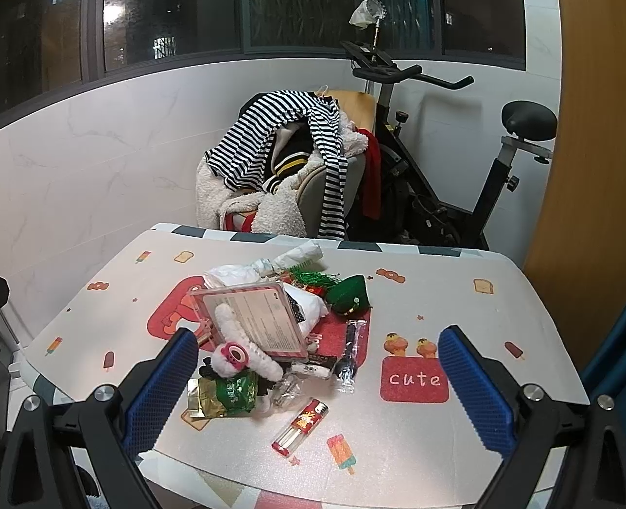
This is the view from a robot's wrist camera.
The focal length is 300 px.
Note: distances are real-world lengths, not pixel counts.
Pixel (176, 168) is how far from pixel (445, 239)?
~112.9 cm
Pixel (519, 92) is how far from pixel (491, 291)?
~90.3 cm
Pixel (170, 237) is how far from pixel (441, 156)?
~120.7 cm
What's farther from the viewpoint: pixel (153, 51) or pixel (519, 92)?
Pixel (153, 51) is the farther one.
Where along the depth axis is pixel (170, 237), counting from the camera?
It's 73.7 cm away.
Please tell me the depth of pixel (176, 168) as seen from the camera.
Maybe 113.9 cm.
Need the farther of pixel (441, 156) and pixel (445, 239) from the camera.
Pixel (441, 156) is deeper.
